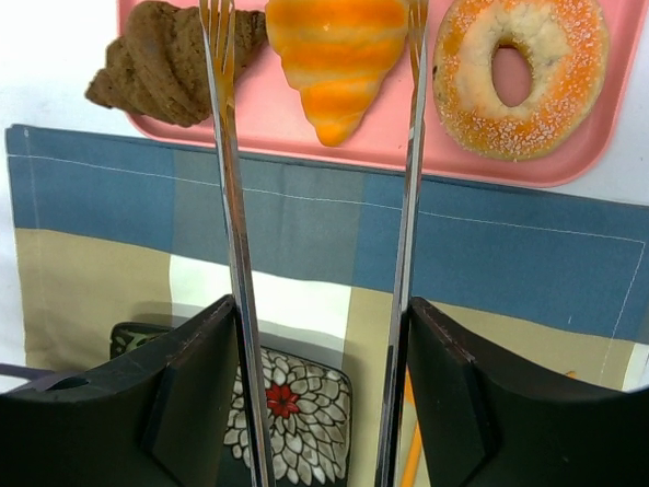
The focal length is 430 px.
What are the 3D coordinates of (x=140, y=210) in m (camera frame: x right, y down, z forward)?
(-0.137, -0.025, 0.320)

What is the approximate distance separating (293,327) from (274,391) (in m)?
0.053

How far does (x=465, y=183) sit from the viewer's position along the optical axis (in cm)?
26.2

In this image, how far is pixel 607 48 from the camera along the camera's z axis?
0.693 ft

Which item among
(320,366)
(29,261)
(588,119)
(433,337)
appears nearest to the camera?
(433,337)

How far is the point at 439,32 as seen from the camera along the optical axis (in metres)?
0.227

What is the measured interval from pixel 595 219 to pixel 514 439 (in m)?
0.234

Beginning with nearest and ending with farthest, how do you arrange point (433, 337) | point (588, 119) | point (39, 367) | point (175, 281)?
point (433, 337)
point (588, 119)
point (175, 281)
point (39, 367)

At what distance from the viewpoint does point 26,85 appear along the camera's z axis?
322 mm

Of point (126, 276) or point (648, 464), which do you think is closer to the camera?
point (648, 464)

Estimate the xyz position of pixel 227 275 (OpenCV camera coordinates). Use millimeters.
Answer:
(-71, 23, 315)

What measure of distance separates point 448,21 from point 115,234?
10.74 inches

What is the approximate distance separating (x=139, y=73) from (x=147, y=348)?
0.201m

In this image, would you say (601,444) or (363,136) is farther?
(363,136)

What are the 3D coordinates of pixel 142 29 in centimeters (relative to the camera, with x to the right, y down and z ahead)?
(-10.1, -12.0, 23.7)

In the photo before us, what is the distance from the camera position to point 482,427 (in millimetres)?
72

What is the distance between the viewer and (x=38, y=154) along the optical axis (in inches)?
13.05

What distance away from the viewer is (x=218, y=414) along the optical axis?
117mm

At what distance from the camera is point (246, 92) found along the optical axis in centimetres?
27.9

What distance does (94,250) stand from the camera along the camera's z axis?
33.9 cm

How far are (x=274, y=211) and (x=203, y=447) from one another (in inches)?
8.08

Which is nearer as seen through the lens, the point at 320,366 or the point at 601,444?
the point at 601,444

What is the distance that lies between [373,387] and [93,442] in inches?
10.69
